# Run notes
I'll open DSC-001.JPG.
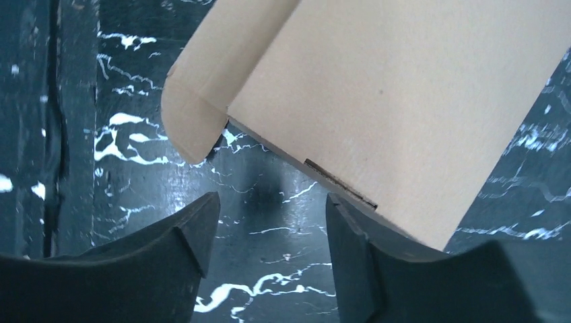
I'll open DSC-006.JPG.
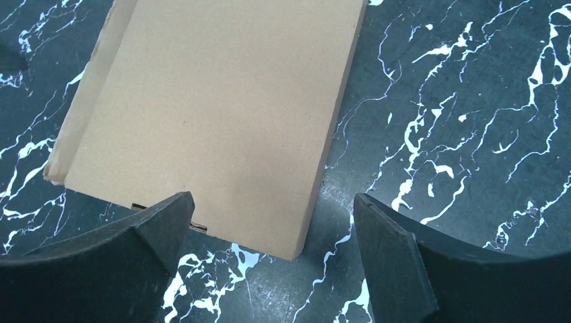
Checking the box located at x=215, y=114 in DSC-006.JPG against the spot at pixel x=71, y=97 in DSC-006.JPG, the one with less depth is the box located at x=215, y=114 in DSC-006.JPG.
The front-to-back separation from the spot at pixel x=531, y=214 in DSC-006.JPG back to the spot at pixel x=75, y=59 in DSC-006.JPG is 92 millimetres.
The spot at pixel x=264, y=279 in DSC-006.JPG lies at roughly 244 millimetres from the camera.
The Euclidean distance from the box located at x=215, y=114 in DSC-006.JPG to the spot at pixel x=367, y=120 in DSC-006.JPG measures 131 millimetres.
